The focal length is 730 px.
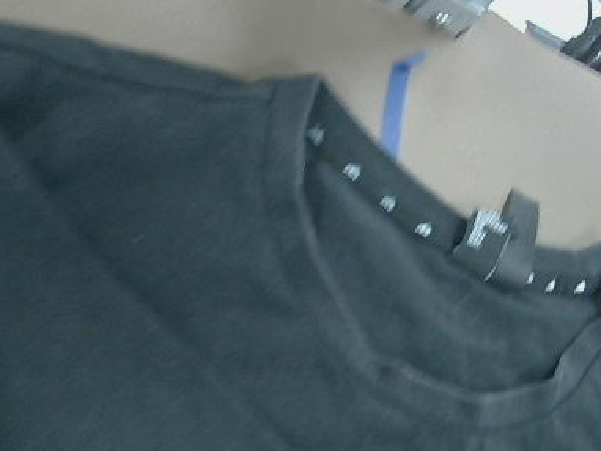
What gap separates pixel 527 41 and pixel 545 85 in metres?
0.025

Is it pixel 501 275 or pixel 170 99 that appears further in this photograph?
pixel 501 275

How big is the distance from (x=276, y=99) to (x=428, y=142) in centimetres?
8.5

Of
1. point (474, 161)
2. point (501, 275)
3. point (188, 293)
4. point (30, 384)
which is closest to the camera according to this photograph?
point (30, 384)

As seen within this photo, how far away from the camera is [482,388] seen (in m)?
0.305

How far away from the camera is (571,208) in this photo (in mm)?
370

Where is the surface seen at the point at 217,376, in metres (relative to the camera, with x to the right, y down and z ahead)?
(-0.028, 0.052, 0.253)

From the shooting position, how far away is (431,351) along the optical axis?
297mm

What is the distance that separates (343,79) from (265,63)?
1.46 inches

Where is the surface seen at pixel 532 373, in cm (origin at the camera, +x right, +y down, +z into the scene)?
(10.5, 6.7, 32.2)

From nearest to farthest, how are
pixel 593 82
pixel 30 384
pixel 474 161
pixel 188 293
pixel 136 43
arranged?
pixel 30 384 < pixel 188 293 < pixel 136 43 < pixel 474 161 < pixel 593 82

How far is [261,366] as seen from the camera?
0.854 feet

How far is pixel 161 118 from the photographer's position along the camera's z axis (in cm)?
27.1

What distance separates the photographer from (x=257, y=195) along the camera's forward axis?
0.903 ft

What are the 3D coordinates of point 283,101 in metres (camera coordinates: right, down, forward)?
(-0.006, -0.048, 0.288)

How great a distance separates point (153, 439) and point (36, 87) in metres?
0.121

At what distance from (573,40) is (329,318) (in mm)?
359

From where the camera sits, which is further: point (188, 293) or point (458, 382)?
point (458, 382)

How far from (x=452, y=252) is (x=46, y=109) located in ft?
0.557

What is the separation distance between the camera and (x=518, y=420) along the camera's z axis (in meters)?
0.304

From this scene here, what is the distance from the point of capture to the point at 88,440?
228 mm

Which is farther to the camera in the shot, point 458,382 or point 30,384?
point 458,382

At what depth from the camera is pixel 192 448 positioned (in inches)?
9.51
